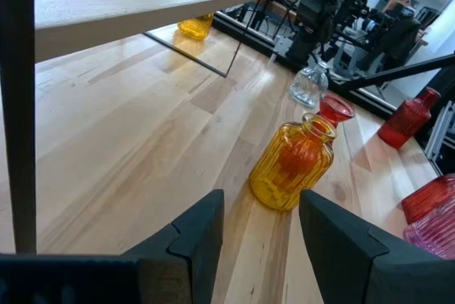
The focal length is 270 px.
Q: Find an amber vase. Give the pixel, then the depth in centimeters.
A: (292,165), 25.2 cm
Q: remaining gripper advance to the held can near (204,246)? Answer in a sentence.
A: I can't spot any held can.
